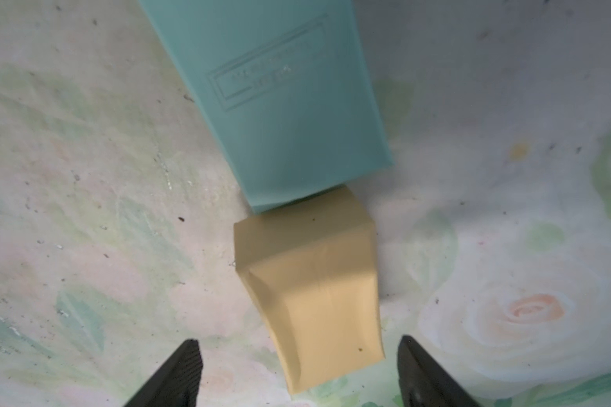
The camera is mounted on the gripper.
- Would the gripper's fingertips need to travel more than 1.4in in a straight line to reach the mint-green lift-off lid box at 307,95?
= Yes
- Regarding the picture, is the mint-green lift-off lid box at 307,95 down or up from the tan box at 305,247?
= up
